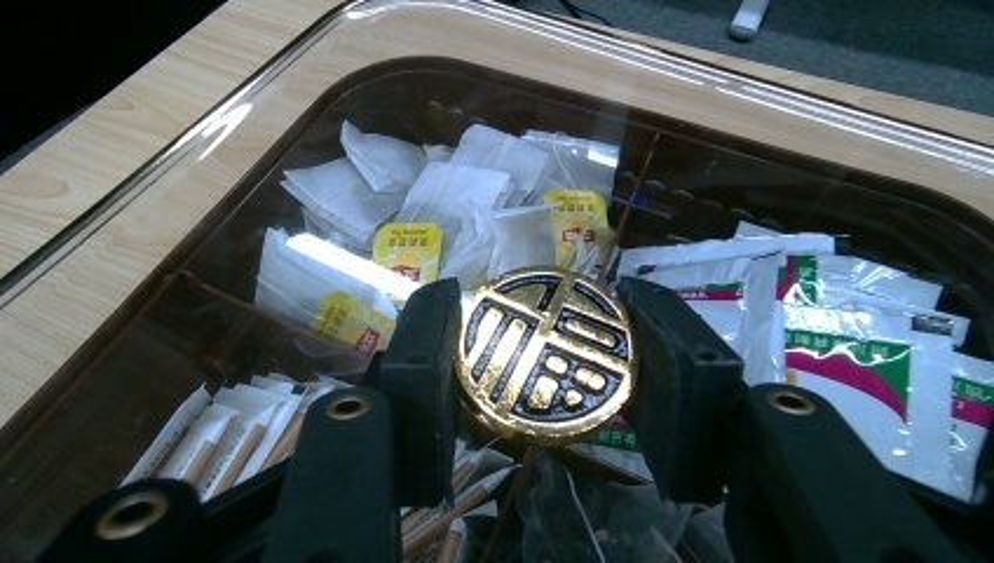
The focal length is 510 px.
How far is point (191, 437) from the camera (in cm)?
15.2
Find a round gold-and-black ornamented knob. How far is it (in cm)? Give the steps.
Pixel: (547, 362)
Endpoints: (547, 268), (547, 444)
Apparent span = 444 - 268 = 176 px
Actual span ≈ 3.3 cm
Depth = focal length · actual span / apparent span = 510 · 3.3 / 176 = 9.6 cm
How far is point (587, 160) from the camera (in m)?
0.205
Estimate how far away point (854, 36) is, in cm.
139.7
